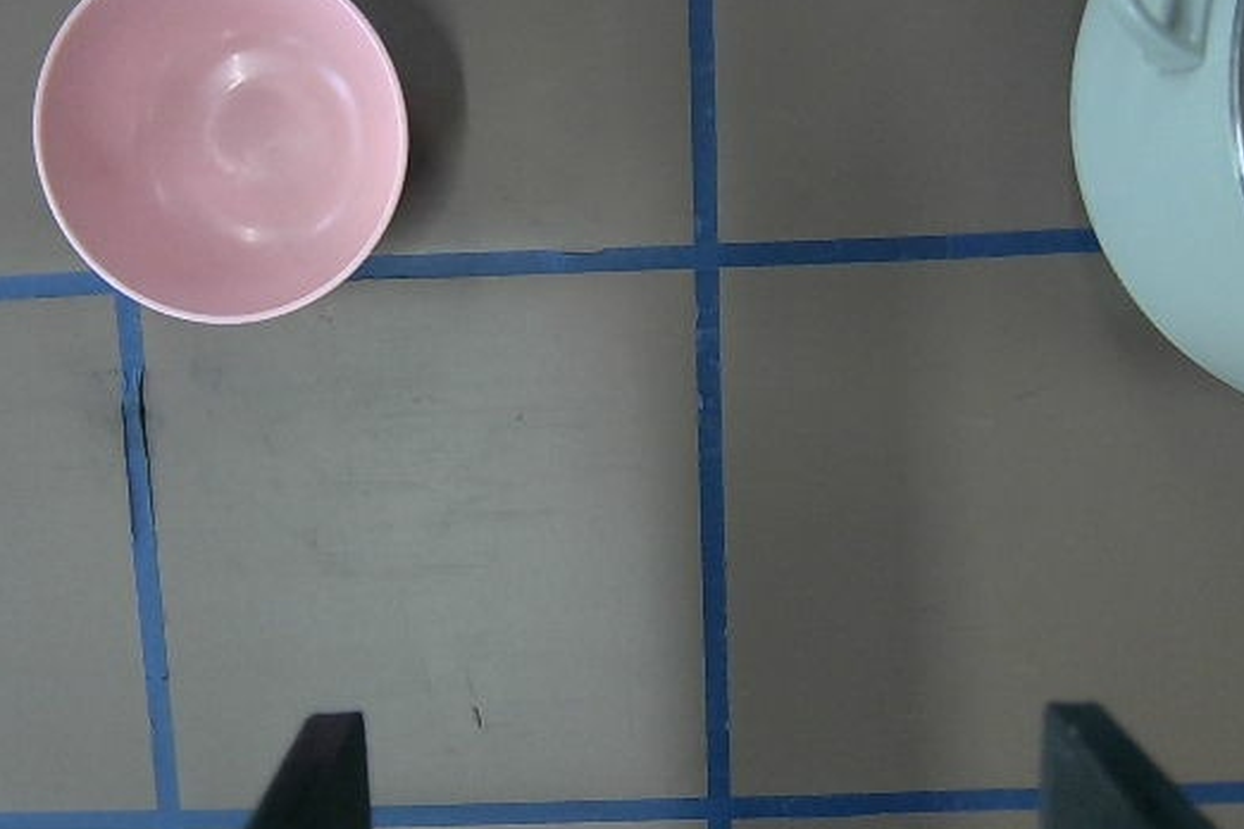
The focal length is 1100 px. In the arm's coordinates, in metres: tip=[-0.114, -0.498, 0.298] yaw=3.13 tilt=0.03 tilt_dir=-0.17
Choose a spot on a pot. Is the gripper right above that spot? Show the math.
Pot: at (1218, 58)
Spot straight below the gripper: (663, 403)
Offset right in the image ≈ 0.157 m
Offset up in the image ≈ 0.119 m
Image right, in the arm's axes = (cos(yaw), sin(yaw)) = (cos(3.13), sin(3.13)) = (-1.000, 0.012)
Image up, in the arm's axes = (-sin(yaw), cos(yaw)) = (-0.012, -1.000)
Move = offset right × image right + offset up × image up = 0.157 × (-1.000, 0.012) + 0.119 × (-0.012, -1.000) = (-0.158, -0.117) m
Target = tip + move = (-0.114, -0.498) + (-0.158, -0.117) = (-0.272, -0.615) m
Distance to move = √((-0.158)² + (-0.117)²) = 0.197 m
Lined up (within 0.02 m)? 0.197 ≥ 0.02, so no
